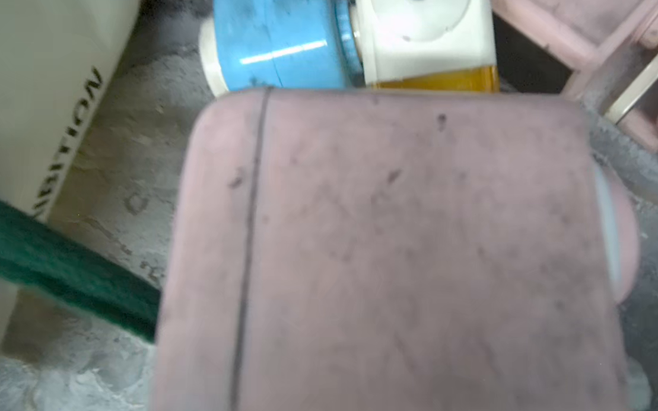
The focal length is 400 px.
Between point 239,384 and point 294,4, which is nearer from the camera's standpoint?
point 239,384

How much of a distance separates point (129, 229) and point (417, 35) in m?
0.189

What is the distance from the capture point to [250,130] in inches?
2.53

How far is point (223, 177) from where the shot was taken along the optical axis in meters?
0.063

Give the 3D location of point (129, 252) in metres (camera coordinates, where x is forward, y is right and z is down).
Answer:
(0.236, -0.106, 0.022)

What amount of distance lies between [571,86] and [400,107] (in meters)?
0.124

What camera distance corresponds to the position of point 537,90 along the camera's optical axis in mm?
166

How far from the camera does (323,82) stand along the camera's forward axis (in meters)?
0.171

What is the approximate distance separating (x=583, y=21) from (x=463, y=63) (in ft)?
0.178

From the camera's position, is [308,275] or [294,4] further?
[294,4]

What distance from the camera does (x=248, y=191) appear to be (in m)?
0.062

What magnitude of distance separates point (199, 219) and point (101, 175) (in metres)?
0.221

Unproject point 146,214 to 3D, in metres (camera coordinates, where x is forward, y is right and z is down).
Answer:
(0.238, -0.099, 0.003)

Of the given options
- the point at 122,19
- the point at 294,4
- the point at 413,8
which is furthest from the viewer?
the point at 122,19

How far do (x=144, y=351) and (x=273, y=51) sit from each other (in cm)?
15.4

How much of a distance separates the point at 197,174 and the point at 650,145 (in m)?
0.192

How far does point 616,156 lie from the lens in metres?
0.169

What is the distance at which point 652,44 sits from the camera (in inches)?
5.87

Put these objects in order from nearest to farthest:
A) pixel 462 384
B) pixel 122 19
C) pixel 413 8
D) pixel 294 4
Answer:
pixel 462 384, pixel 413 8, pixel 294 4, pixel 122 19

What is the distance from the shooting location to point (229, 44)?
0.574 ft

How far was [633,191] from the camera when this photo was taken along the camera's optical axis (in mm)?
164

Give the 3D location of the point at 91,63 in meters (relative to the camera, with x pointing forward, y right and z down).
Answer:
(0.210, -0.116, -0.068)

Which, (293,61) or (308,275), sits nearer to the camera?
(308,275)
